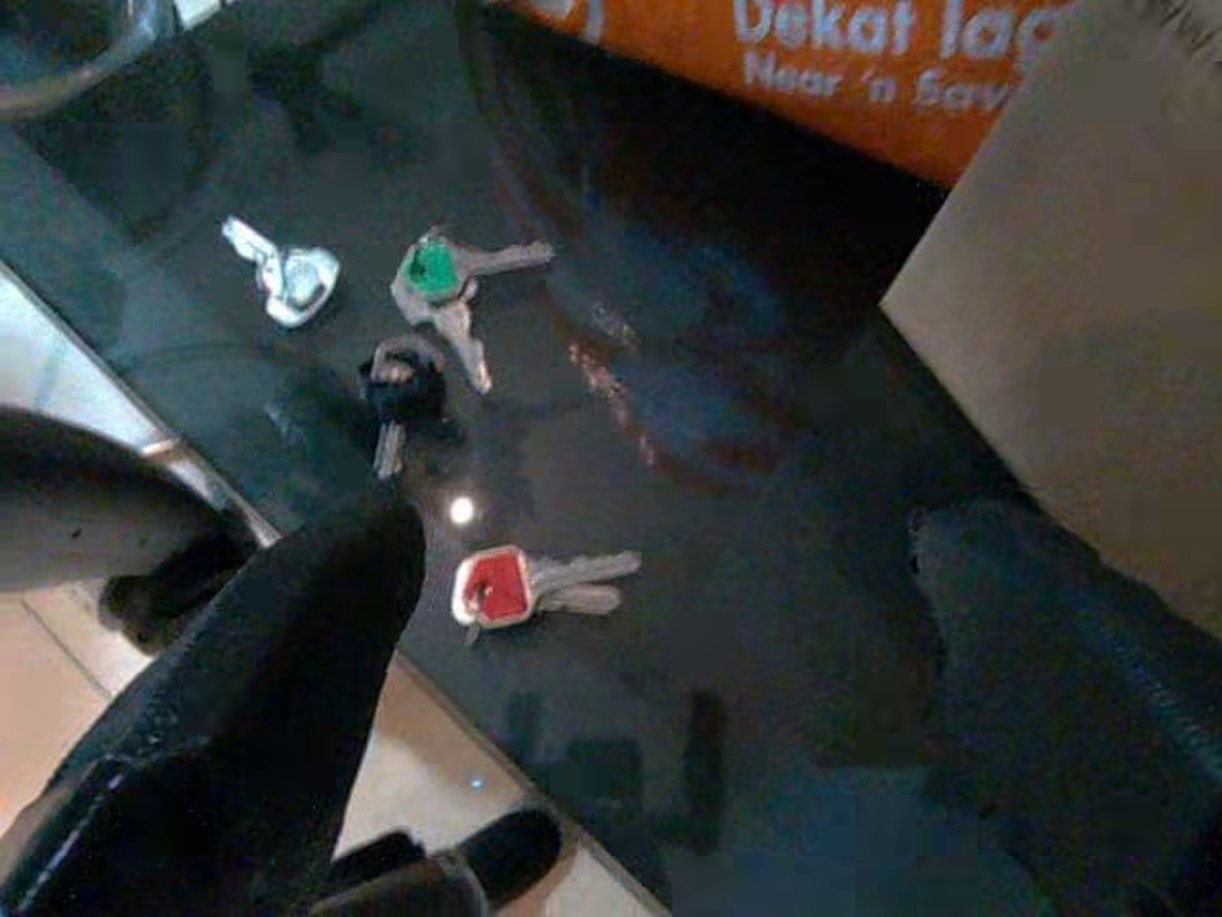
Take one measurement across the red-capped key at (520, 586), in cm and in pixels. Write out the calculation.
True span: about 5.5 cm
Opposite edges: (452, 601), (641, 561)
Apparent span = sqrt((641 - 452)^2 + (601 - 561)^2) = 193 px
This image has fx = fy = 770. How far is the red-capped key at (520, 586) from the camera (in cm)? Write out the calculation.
Distance = focal length * true span / apparent span = 770 * 5.5 / 193 = 21.9 cm
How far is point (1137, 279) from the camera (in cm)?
17.0
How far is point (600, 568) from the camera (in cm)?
22.3
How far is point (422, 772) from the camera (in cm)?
73.8
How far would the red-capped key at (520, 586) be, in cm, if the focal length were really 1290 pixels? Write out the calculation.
Distance = focal length * true span / apparent span = 1290 * 5.5 / 193 = 36.8 cm
